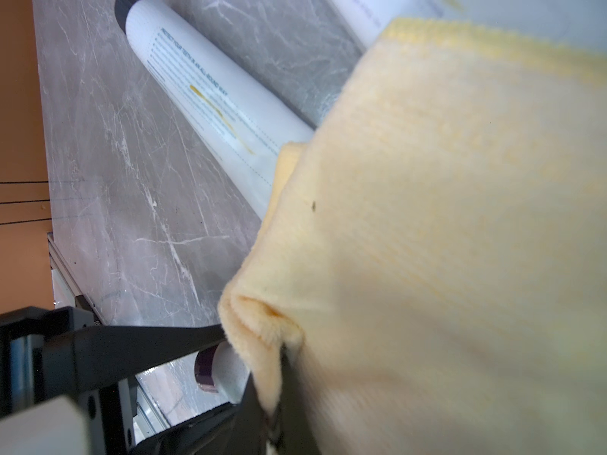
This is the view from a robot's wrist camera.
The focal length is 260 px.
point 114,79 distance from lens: 8 inches
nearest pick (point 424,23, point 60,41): Point 424,23
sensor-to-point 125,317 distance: 11 inches
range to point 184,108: 5 inches
